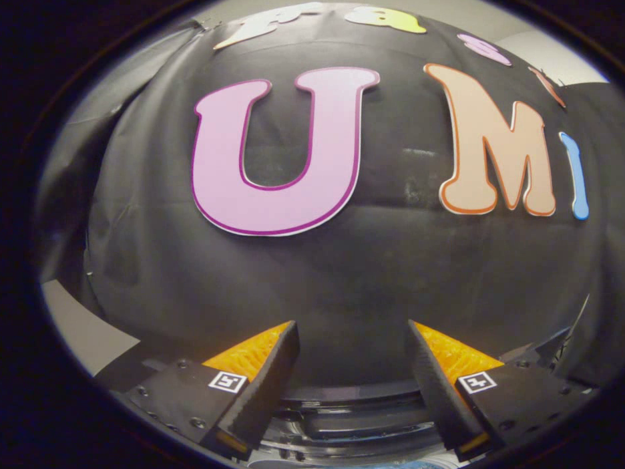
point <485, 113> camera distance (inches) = 8.8
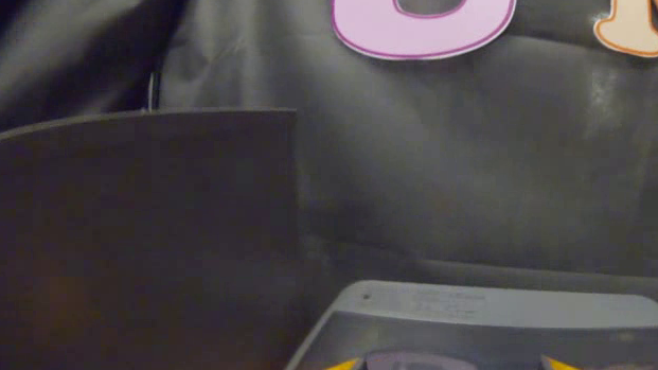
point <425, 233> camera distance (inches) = 16.9
